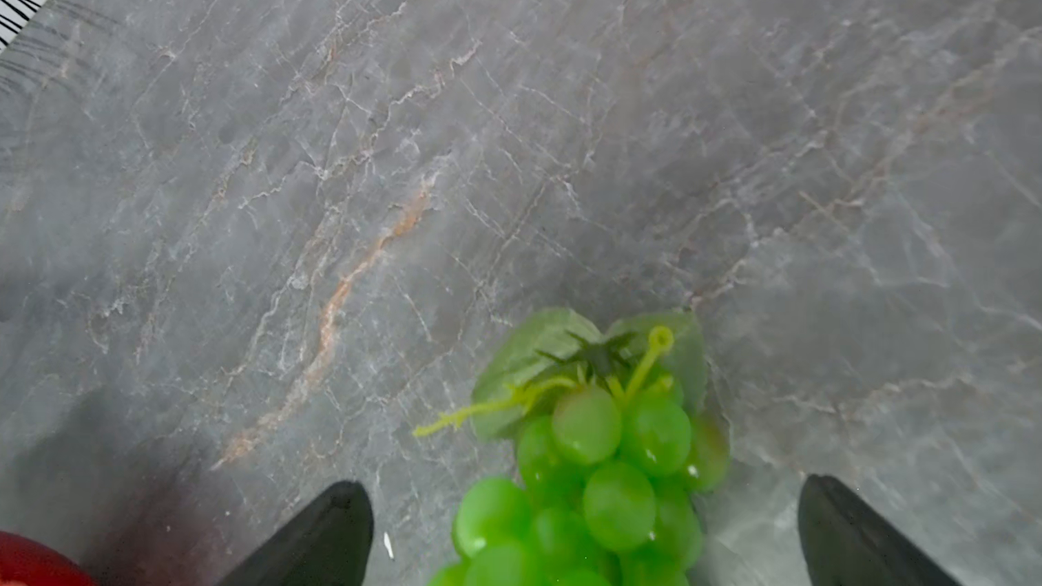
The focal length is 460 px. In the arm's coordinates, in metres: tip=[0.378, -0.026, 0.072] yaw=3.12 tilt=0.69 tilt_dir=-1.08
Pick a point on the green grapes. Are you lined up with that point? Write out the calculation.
Green grapes: at (571, 584)
Where the gripper would land if lowered vertically: (601, 475)
Error right in the image ~ -0.003 m
Error up in the image ~ -0.018 m
Image right, in the arm's axes = (cos(yaw), sin(yaw)) = (cos(3.12), sin(3.12)) = (-1.000, 0.022)
Image up, in the arm's axes = (-sin(yaw), cos(yaw)) = (-0.022, -1.000)
Move = error right * image right + error up * image up = -0.003 * (-1.000, 0.022) + (-0.018) * (-0.022, -1.000) = (0.003, 0.018) m
Target = tip + move = (0.378, -0.026) + (0.003, 0.018) = (0.381, -0.008) m
Length of the move = sqrt(0.003**2 + 0.018**2) = 0.018 m
Lined up (within 0.02 m)? 0.018 < 0.02, so yes
